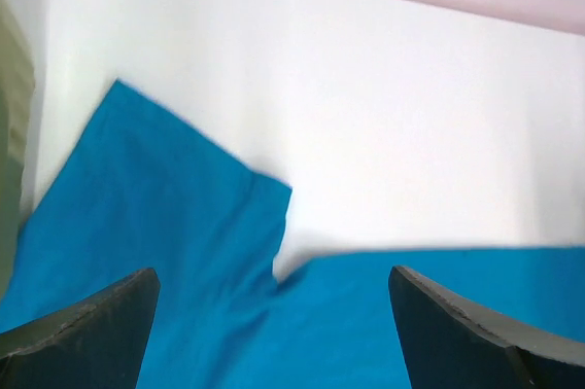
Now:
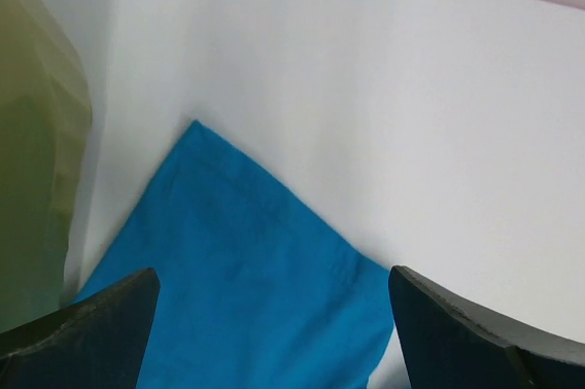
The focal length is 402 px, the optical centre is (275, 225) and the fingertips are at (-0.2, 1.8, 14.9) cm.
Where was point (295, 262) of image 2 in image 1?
[204, 179]
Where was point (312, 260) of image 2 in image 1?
[217, 176]
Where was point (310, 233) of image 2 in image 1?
[214, 157]
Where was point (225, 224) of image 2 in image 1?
[147, 155]
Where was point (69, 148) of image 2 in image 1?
[19, 109]
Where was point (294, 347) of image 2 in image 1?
[210, 242]
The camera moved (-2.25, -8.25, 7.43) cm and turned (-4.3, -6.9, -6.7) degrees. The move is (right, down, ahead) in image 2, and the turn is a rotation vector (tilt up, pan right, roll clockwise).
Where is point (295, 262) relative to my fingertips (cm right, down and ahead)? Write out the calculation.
Same point in image 1: (204, 179)
Lens distortion: small
With the camera's turn undone = (204, 179) rotated by (4.3, 6.9, 6.7) degrees = (260, 144)
Shift in y = 144 - 262 = -118 px
Pixels from centre = 144 - 225 = -81 px
Depth = (focal length * move down - pixels from centre * move ahead) / shift = (402 * (-8.25) - (-81) * 7.43) / (-118) = (-3316.5 - (-601.83)) / (-118) = -2714.67 / (-118) = 23.0 cm
Right of the camera = (x - centre x) * depth / focal length = (295 - 275) * 23.0 / 402 = 1.1 cm
Down from the camera = (y - centre y) * depth / focal length = (262 - 225) * 23.0 / 402 = 2.1 cm
Offset = (right, down, depth) - fingertips = (1.1, 2.1, 23.0) - (-0.2, 1.8, 14.9) = (1.3, 0.3, 8.1) cm
Would the fingertips close on that exact spot? no
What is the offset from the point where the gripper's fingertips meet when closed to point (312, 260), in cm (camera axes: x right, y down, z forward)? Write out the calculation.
Same point in image 1: (217, 176)
Lens distortion: small
With the camera's turn undone = (217, 176) rotated by (4.3, 6.9, 6.7) degrees = (273, 142)
Shift in y = 142 - 260 = -118 px
Pixels from centre = 142 - 225 = -83 px
Depth = (focal length * move down - pixels from centre * move ahead) / shift = (402 * (-8.25) - (-83) * 7.43) / (-118) = (-3316.5 - (-616.69)) / (-118) = -2699.81 / (-118) = 22.9 cm
Right of the camera = (x - centre x) * depth / focal length = (312 - 275) * 22.9 / 402 = 2.1 cm
Down from the camera = (y - centre y) * depth / focal length = (260 - 225) * 22.9 / 402 = 2.0 cm
Offset = (right, down, depth) - fingertips = (2.1, 2.0, 22.9) - (-0.2, 1.8, 14.9) = (2.3, 0.2, 8.0) cm
Would the fingertips close on that exact spot? no
